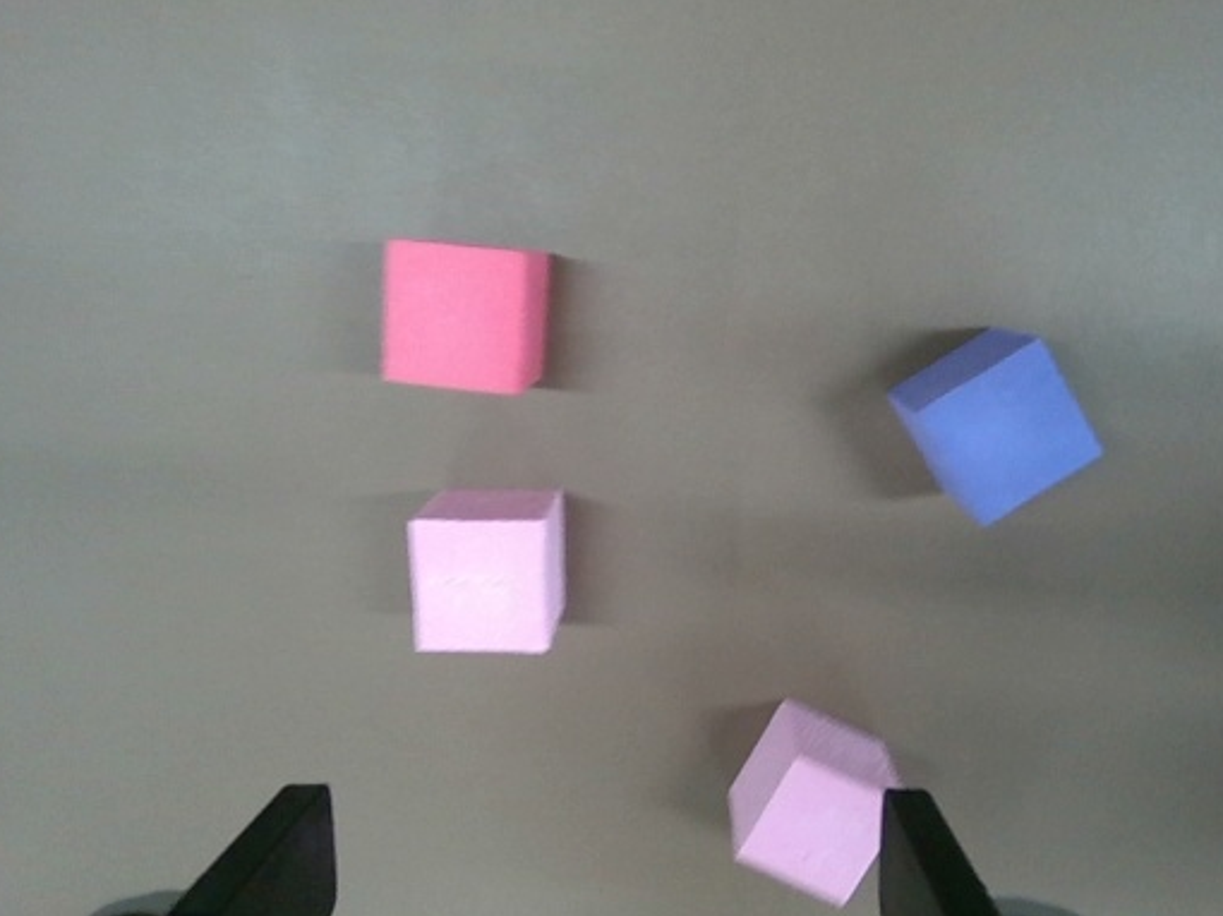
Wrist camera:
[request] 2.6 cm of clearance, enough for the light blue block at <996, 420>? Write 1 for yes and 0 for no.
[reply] 0
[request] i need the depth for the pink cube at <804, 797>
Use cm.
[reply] Its depth is about 44.1 cm.
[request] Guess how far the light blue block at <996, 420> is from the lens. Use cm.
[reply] The light blue block at <996, 420> sits about 39.5 cm away.
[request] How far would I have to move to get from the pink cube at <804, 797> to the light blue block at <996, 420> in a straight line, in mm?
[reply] That's roughly 196 mm.
